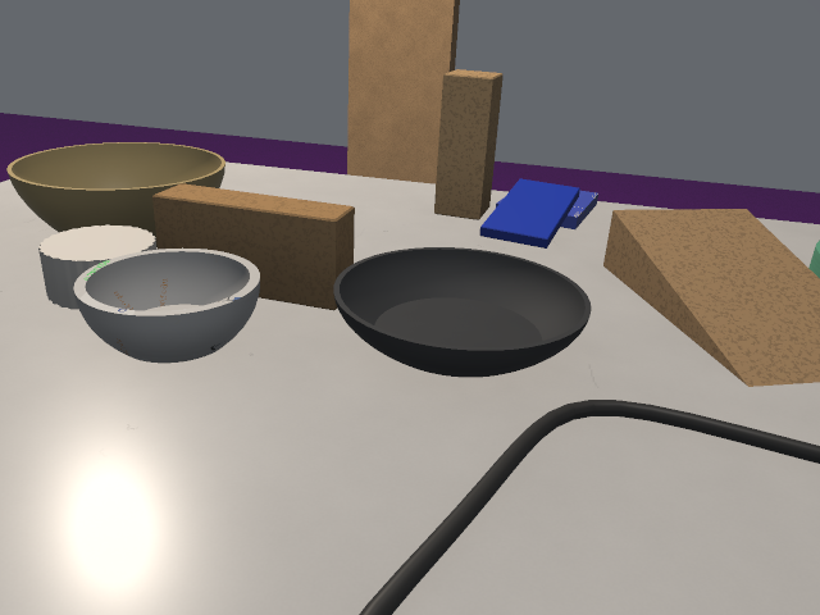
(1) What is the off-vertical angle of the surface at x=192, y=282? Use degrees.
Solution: 26
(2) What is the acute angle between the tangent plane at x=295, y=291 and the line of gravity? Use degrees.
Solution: 0
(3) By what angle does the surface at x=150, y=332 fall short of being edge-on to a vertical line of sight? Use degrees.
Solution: 12
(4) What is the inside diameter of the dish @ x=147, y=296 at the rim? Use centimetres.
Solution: 6.1
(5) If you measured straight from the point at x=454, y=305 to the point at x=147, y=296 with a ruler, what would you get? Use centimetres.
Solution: 13.4
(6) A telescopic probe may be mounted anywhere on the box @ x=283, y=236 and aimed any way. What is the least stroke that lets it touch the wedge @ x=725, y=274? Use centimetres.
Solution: 14.2
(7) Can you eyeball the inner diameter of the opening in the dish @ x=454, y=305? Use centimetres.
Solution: 10.1
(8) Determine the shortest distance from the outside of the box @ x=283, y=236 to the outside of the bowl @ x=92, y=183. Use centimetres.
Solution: 0.9
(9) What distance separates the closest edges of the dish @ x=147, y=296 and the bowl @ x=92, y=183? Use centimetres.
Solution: 5.1
